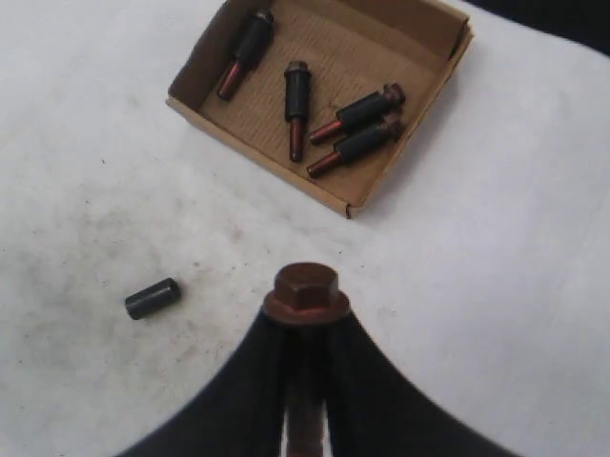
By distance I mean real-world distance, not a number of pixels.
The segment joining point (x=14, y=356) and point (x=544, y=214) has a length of 16.1 inches.
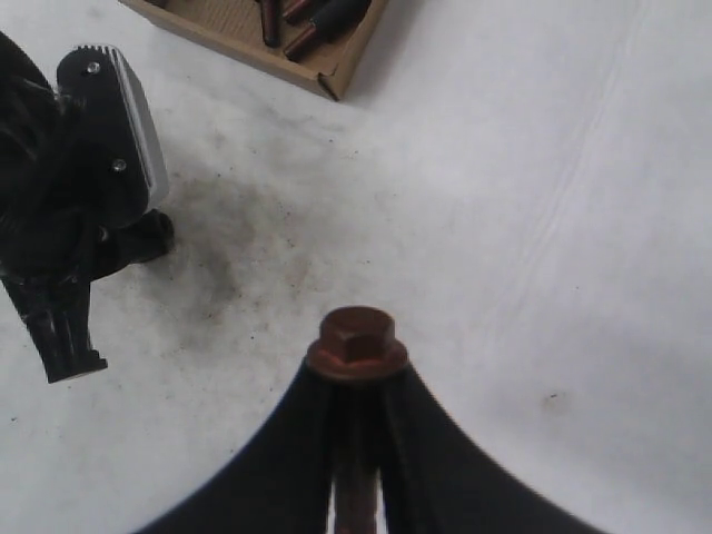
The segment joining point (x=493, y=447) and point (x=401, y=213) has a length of 5.6 inches.
